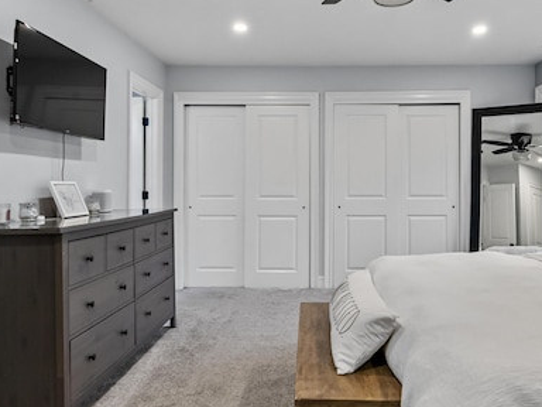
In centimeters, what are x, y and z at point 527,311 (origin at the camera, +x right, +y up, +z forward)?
(91, -38, 143)

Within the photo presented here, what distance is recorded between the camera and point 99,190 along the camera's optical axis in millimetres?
3412

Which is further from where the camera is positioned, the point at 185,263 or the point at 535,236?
the point at 185,263

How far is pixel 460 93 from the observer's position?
14.2 ft

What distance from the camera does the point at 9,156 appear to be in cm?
244

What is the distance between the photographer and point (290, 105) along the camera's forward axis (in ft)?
15.1

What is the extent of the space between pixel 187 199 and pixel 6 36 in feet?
8.61

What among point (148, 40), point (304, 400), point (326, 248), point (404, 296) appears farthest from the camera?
point (326, 248)

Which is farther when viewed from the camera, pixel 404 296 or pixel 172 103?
pixel 172 103

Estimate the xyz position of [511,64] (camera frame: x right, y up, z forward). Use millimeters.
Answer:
(2629, 1520, 4249)

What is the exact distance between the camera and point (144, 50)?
416 cm

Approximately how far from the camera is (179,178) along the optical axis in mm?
4760

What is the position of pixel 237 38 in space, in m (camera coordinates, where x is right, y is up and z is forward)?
(-0.29, 1.48, 3.76)

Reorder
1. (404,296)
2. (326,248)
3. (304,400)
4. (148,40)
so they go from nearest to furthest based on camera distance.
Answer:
(304,400) < (404,296) < (148,40) < (326,248)

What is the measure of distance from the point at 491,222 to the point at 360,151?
61.9 inches

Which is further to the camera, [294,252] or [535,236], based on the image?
[294,252]

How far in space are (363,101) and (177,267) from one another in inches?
108

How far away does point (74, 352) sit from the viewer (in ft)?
6.95

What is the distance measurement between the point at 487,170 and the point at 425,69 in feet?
4.20

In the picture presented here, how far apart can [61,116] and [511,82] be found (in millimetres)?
4290

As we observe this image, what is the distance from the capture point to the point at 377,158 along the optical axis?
452 centimetres

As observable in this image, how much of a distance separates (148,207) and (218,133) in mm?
1068

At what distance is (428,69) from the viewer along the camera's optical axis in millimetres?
4388
